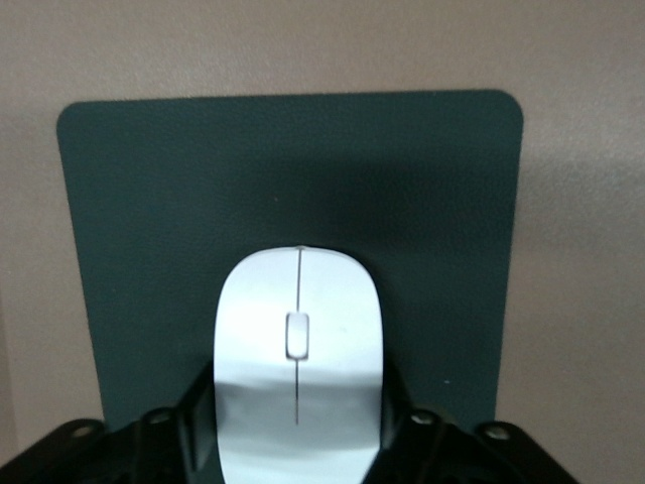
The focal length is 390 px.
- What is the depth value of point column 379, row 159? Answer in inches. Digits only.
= 5
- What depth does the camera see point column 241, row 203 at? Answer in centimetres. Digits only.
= 14
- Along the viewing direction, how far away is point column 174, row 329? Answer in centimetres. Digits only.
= 15
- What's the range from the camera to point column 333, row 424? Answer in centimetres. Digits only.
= 12
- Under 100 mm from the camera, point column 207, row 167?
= Nope.
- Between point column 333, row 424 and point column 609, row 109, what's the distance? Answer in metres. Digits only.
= 0.14
